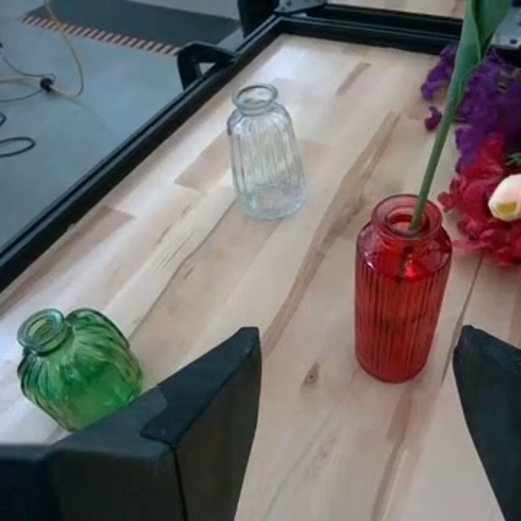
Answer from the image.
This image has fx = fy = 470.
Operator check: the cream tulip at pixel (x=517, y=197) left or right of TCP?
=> Pretty sure it's right.
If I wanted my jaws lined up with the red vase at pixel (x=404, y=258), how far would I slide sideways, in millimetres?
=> Just about 34 millimetres to the right.
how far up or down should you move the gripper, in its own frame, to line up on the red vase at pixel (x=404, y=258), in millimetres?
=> You'd move 22 millimetres down.
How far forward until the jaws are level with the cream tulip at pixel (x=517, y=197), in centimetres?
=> 23.8 centimetres in the pointing direction.
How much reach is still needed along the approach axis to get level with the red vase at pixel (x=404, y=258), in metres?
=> 0.127 metres from the fingertips.
